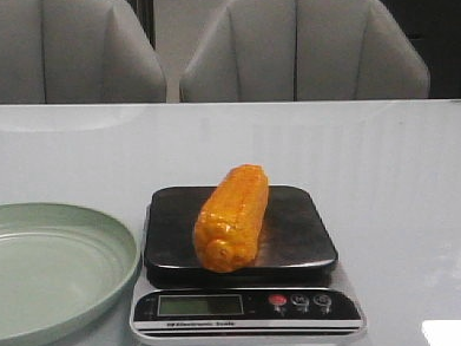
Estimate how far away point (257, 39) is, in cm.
120.3
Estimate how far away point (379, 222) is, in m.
0.55
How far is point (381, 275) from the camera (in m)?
0.46
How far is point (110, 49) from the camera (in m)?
1.17
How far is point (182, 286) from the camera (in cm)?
39.9
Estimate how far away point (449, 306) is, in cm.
41.8
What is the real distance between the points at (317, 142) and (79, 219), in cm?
38.7
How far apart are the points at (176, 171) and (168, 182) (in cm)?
3.4
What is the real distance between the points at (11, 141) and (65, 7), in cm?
53.7
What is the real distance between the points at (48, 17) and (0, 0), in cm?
10.0
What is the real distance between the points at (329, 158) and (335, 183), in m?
0.08
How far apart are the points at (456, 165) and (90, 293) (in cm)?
48.1
